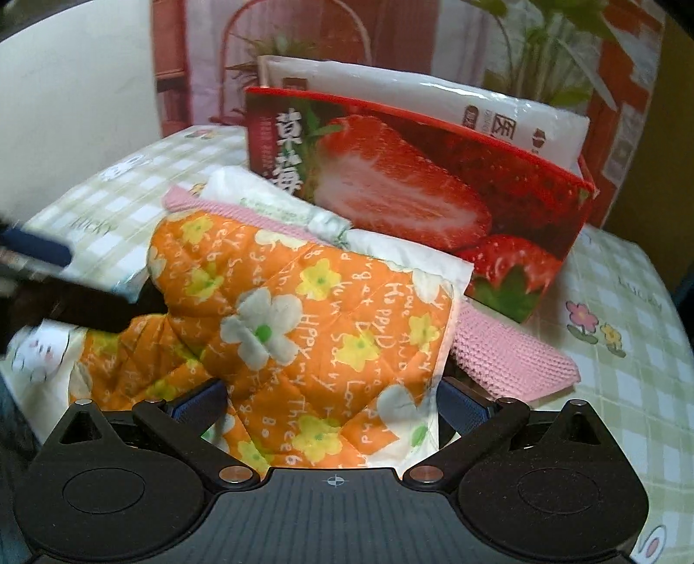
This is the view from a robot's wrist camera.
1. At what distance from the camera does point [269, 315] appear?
14.2 centimeters
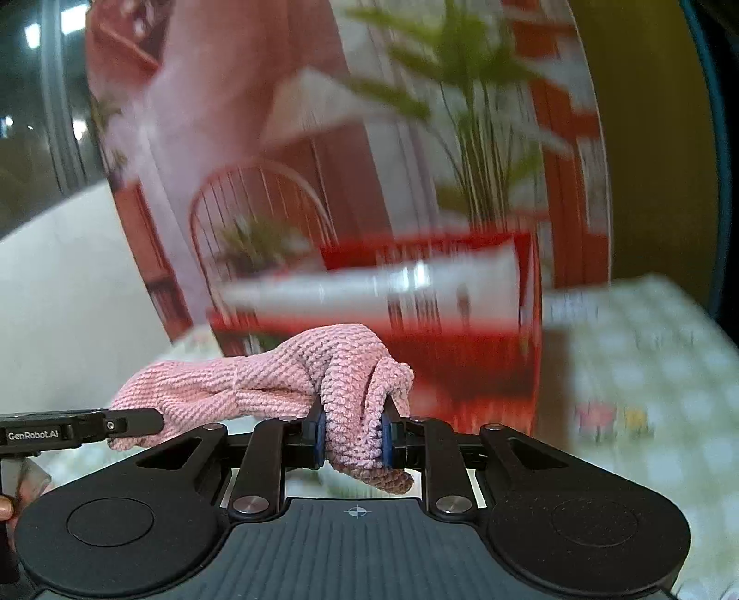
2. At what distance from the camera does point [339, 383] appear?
12.6 centimeters
